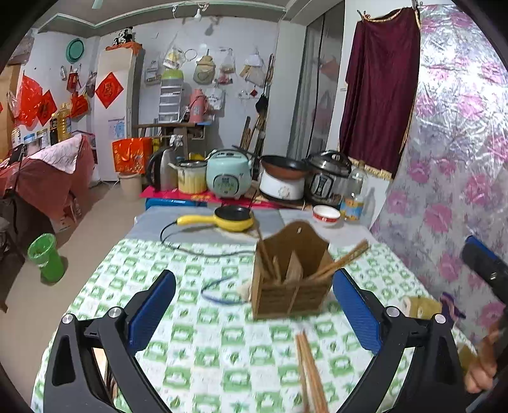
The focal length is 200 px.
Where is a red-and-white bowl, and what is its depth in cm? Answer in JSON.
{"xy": [325, 213], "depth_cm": 77.5}
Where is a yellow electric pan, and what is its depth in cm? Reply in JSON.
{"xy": [233, 219], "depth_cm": 67.8}
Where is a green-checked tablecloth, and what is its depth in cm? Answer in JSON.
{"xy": [203, 343], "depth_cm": 28.6}
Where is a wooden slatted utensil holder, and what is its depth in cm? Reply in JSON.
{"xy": [286, 295], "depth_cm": 32.8}
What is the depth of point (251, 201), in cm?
93.7
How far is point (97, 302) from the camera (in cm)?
29.7
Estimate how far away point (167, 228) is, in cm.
63.7
